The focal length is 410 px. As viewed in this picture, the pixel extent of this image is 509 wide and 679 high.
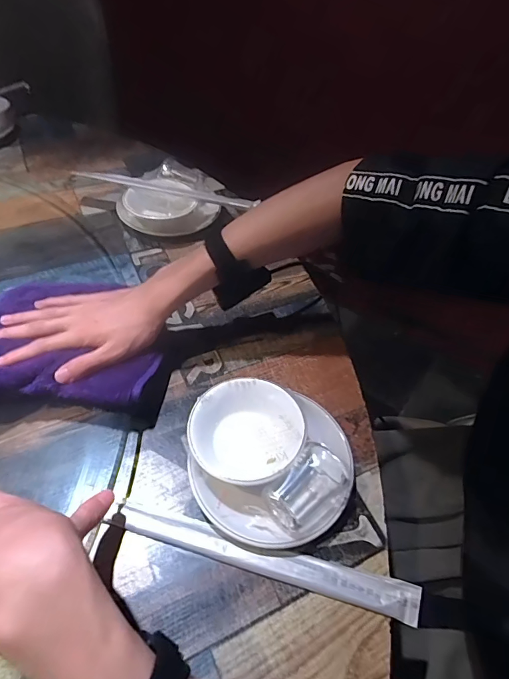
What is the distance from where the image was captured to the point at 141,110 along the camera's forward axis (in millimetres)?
1063

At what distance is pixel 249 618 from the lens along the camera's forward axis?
340 millimetres

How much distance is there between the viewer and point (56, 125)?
0.90 m

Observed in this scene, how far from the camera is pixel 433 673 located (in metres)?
0.43

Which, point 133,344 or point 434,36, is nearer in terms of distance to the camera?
point 133,344

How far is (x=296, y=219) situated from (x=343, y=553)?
1.053 feet

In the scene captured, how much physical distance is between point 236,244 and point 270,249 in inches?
1.44

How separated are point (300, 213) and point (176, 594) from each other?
0.36 metres

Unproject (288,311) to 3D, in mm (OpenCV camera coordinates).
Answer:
(46, -39, 565)

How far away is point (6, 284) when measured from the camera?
21.93 inches

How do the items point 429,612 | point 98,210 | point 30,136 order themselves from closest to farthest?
point 429,612 < point 98,210 < point 30,136

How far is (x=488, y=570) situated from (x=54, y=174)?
87.6 centimetres

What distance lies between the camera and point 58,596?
0.724 feet

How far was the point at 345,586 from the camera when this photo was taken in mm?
353

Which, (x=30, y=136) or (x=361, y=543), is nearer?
(x=361, y=543)

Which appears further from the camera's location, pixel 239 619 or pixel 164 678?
pixel 239 619

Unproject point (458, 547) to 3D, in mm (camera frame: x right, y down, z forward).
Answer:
(235, 240, 472)

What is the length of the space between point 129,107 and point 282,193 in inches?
34.04

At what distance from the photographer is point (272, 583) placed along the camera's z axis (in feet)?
1.17

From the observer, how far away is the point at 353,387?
496 millimetres

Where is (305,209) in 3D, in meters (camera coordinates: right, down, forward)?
(0.050, -0.129, 0.405)

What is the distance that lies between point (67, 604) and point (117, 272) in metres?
0.45

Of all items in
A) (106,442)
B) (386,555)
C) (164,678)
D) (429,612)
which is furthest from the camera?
(429,612)
